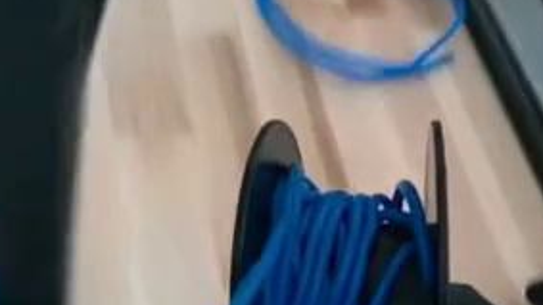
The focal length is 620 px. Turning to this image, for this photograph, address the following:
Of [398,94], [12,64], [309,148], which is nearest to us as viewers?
[12,64]

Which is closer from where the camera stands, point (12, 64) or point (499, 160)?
point (12, 64)

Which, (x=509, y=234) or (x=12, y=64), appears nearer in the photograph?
(x=12, y=64)

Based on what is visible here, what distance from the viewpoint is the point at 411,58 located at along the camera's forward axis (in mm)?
450

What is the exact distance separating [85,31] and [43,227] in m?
0.02

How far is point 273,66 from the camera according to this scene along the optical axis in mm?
423

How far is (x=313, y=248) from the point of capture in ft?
0.39

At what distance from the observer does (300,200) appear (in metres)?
0.12

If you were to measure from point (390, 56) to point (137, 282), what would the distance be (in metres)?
0.24

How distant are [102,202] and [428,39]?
0.27 metres

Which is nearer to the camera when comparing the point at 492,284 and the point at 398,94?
the point at 492,284

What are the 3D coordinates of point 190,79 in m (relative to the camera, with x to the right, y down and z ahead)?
(-0.048, -0.045, 0.403)

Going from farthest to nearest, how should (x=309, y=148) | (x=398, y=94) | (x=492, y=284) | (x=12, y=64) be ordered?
(x=398, y=94) → (x=309, y=148) → (x=492, y=284) → (x=12, y=64)

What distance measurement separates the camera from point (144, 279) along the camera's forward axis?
32.1 centimetres

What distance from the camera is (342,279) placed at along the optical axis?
0.11m

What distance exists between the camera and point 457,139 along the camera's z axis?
16.28 inches

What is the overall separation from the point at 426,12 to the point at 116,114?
0.25m

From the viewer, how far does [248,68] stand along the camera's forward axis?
41.8 cm

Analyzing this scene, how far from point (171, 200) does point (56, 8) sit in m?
0.29

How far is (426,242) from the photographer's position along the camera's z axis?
0.356 feet

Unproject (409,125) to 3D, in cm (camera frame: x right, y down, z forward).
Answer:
(9.5, -1.8, 41.3)

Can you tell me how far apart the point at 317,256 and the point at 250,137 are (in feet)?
0.89

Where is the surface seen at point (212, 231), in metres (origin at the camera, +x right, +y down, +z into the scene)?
(-0.031, 0.043, 0.343)
